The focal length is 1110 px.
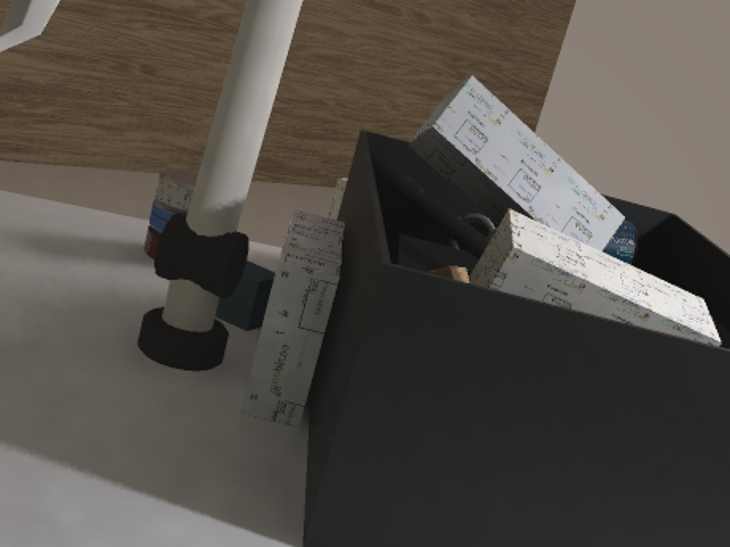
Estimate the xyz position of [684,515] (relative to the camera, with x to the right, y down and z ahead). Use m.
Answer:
(0.234, 0.177, 0.795)

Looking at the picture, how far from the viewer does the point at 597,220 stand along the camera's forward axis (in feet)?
3.665

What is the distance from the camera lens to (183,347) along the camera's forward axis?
1046mm

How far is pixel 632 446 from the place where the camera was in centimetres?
77.8

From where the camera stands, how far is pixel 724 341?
1.037 meters

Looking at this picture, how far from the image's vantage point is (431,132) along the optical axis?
3.561ft

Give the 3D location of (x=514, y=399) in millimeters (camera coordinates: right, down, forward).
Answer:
(104, 88, 766)

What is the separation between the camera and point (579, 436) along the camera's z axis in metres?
0.775

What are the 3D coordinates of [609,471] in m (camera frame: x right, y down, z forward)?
(0.176, 0.142, 0.783)

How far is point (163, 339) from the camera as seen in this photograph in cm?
104.6

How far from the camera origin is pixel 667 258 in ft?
4.349

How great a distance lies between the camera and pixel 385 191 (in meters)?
1.329
